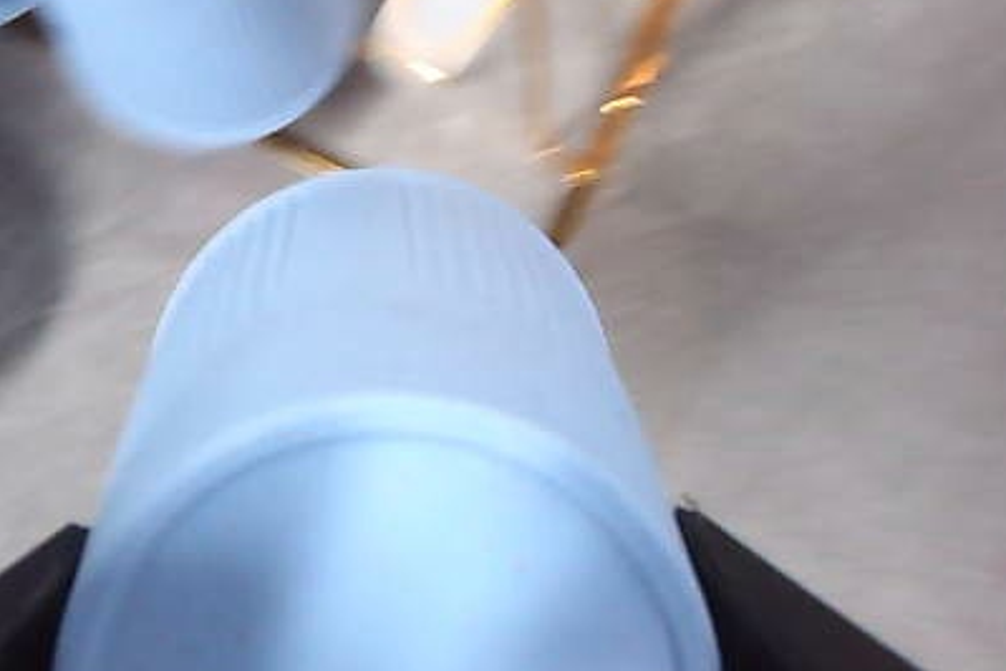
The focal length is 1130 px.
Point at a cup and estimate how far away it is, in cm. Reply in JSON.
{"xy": [389, 644], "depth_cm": 9.0}
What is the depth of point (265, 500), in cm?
8.9
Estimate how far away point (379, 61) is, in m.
0.350
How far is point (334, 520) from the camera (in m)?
0.089
